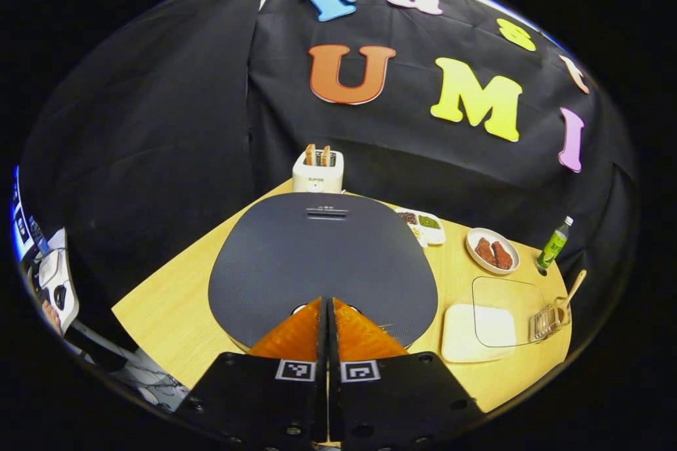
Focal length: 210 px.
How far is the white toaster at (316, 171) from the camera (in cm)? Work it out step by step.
Actual span ≈ 11.4 cm
Endpoints: (292, 171), (343, 171)
Apparent span = 343 - 292 = 51 px
Depth = focal length * actual span / apparent span = 210 * 11.4 / 51 = 46.9 cm
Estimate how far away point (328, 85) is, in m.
0.58
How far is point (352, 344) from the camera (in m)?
0.09
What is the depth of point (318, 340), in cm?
8.8
